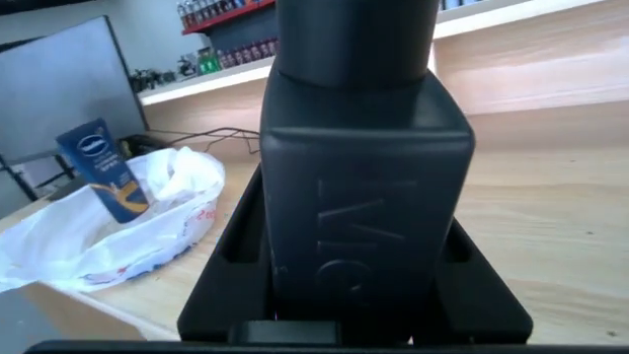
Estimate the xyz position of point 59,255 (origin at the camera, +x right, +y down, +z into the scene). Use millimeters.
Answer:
(-397, 121, 505)

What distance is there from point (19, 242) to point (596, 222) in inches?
27.59

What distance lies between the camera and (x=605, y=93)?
43.9cm

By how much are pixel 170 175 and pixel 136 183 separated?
7.9 centimetres

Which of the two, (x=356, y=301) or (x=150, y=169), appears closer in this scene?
(x=356, y=301)

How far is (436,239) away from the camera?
6.4 cm

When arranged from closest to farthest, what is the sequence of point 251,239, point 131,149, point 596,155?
point 251,239, point 596,155, point 131,149

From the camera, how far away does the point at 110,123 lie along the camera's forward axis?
811mm

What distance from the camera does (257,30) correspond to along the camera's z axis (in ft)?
6.843

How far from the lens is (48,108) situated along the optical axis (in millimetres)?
875

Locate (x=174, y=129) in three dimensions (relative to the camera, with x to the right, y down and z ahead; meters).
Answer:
(-0.397, -0.136, 0.931)

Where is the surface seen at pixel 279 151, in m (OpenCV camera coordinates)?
(-0.006, -0.004, 0.053)

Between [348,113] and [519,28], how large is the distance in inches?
20.05

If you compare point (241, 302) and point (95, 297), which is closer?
point (241, 302)

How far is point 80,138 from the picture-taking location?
0.492 meters

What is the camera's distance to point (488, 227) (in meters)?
0.313

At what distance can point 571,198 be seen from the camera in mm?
308

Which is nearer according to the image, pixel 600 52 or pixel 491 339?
pixel 491 339

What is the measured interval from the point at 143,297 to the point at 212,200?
0.147 meters

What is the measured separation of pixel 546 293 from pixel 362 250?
0.811ft

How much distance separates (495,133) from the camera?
44.8 cm

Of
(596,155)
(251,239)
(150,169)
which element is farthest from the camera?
(150,169)

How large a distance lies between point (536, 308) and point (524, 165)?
0.621 ft
